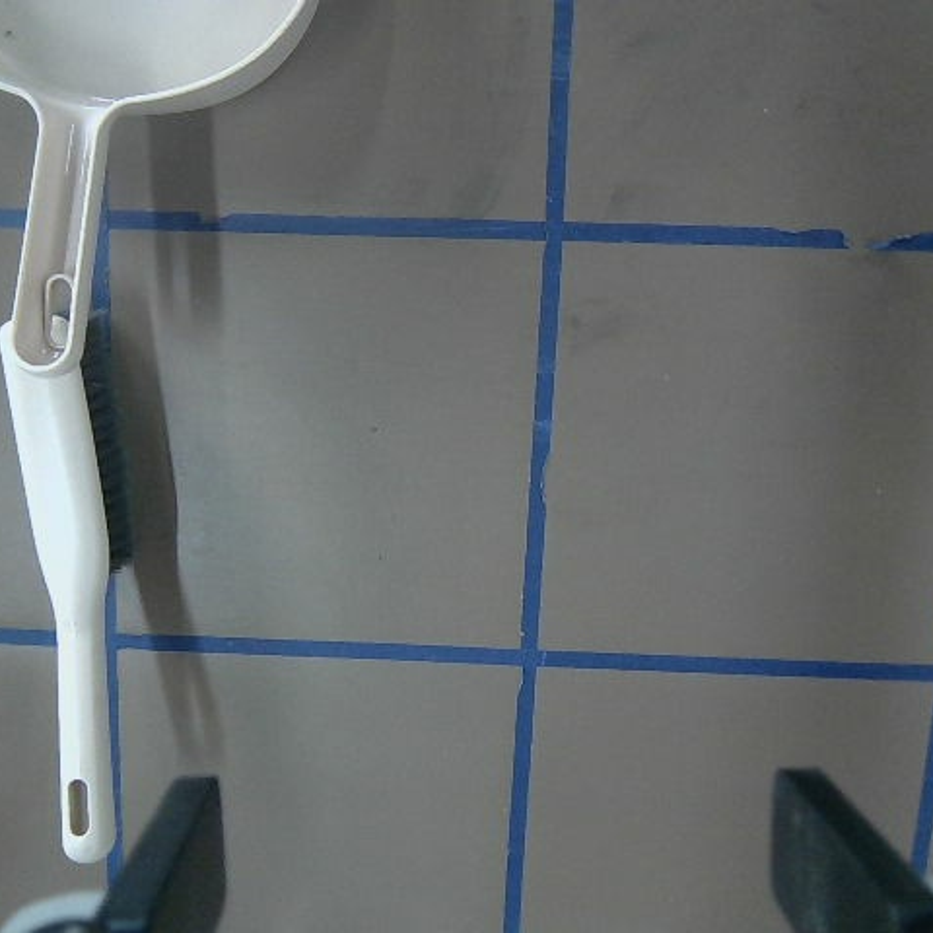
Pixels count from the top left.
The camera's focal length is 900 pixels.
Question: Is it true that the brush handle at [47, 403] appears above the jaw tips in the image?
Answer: Yes.

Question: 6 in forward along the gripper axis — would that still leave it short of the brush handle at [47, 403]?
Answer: Yes.

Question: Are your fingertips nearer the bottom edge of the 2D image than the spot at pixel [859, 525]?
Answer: Yes.

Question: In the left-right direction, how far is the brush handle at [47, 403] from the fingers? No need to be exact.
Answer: 8 in left, roughly.

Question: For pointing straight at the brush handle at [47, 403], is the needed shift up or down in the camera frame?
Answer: Up, as the camera sees it.

